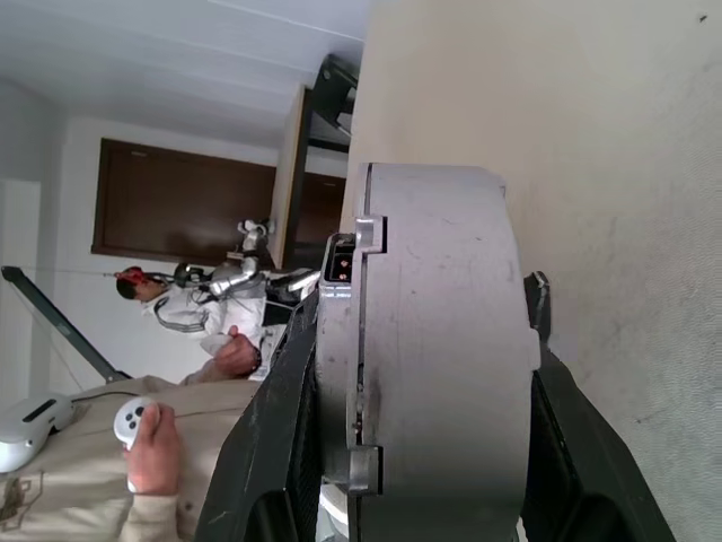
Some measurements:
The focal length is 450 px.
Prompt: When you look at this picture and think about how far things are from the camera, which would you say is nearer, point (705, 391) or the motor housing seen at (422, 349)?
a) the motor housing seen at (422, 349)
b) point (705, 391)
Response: a

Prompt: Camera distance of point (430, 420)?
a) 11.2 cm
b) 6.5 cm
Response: b

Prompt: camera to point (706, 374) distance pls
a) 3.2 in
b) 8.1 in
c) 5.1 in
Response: c

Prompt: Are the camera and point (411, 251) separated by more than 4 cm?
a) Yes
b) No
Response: a

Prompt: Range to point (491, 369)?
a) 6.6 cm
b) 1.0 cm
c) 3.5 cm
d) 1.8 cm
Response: a

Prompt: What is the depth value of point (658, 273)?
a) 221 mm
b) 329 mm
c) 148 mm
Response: c

